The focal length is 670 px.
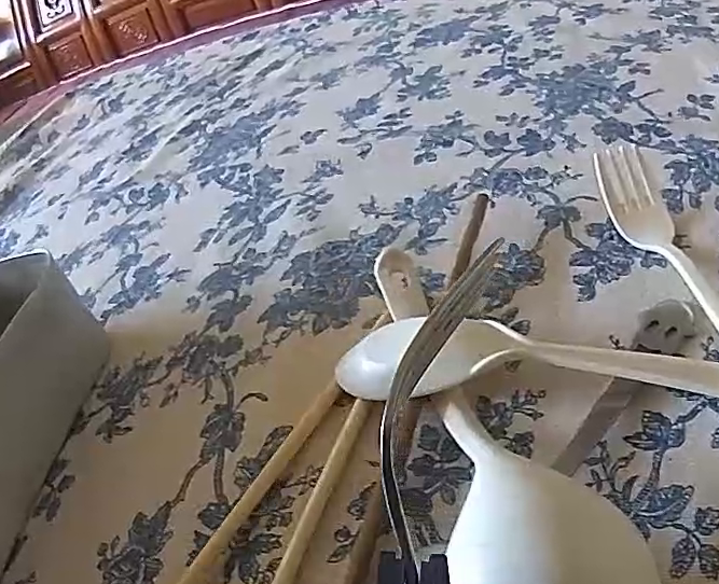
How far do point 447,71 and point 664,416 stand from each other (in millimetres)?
316

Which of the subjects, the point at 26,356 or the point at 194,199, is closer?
the point at 26,356

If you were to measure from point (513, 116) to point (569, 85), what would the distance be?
4.9 centimetres

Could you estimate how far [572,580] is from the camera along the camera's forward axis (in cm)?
13.4

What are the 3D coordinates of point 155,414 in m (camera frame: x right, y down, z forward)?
(-0.082, 0.047, 0.254)

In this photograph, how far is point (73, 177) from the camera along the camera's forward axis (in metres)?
0.522

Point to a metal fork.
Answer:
(389, 426)

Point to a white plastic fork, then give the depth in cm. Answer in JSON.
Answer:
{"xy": [705, 300], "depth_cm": 20.5}

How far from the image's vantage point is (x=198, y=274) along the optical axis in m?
0.324

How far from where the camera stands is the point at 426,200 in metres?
0.310

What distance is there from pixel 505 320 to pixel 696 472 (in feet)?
0.295

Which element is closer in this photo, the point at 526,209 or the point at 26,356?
the point at 26,356

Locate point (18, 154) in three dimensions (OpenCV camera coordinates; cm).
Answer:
(-37.7, -16.6, 66.3)

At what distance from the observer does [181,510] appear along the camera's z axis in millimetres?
211

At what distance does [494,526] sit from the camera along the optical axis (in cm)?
14.7

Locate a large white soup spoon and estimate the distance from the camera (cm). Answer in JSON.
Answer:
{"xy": [553, 559], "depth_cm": 13.7}

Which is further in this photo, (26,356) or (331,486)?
(26,356)

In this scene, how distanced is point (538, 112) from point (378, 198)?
0.107 meters

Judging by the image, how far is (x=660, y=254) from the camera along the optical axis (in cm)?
23.7

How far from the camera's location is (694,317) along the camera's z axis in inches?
8.19
